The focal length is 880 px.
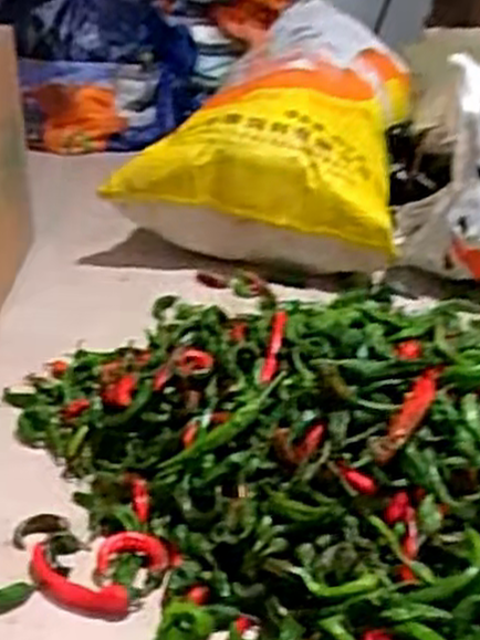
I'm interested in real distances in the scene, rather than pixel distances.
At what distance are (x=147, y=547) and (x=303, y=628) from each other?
20.6 cm

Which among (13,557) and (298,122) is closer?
(13,557)

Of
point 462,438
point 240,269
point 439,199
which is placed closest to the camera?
point 462,438

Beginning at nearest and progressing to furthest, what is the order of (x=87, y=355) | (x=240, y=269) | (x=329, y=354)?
(x=329, y=354)
(x=87, y=355)
(x=240, y=269)

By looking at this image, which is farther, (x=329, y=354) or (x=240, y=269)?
(x=240, y=269)

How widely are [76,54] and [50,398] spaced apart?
5.613 feet

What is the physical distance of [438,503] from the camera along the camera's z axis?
0.858 m

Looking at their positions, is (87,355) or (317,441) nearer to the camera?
(317,441)

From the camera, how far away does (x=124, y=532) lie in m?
0.943

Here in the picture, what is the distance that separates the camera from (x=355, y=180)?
162.2cm

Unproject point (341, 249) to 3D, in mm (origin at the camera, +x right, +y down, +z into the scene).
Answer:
(185, -127, 1659)

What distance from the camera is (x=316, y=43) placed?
2.014 m

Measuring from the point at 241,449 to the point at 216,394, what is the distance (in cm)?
10.3

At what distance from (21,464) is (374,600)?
528mm

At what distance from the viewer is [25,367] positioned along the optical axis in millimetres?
1310

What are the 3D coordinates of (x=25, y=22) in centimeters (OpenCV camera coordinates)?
(-61.6, -84.5, 265.8)

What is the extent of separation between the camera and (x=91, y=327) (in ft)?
4.723

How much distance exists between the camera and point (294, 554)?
856 millimetres

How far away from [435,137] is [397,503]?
42.72 inches

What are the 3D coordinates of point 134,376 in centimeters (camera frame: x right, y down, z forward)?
(-13.2, 7.1, 110.0)

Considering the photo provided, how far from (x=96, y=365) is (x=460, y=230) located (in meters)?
0.660

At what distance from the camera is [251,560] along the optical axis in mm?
871

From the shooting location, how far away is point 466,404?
0.937 metres
